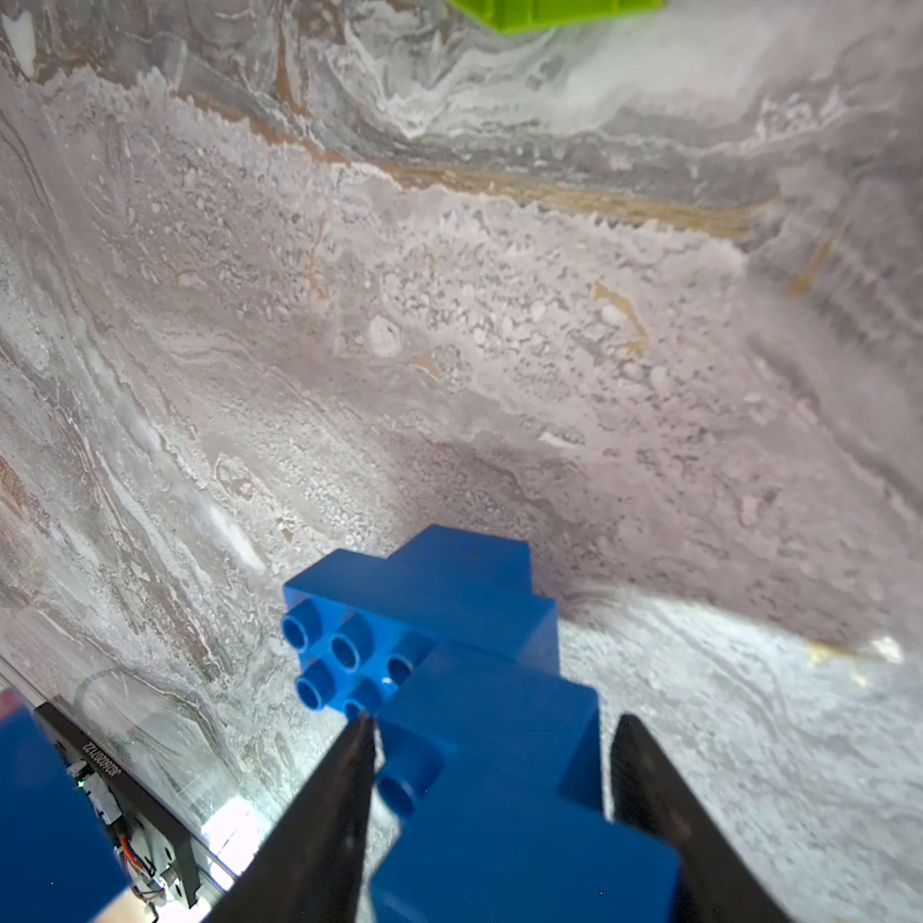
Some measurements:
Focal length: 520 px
Can you tell me the distance from the gripper's fingers to the square blue lego brick @ (502, 854)?
(a) 32 millimeters (b) 65 millimeters (c) 278 millimeters (d) 134 millimeters
a
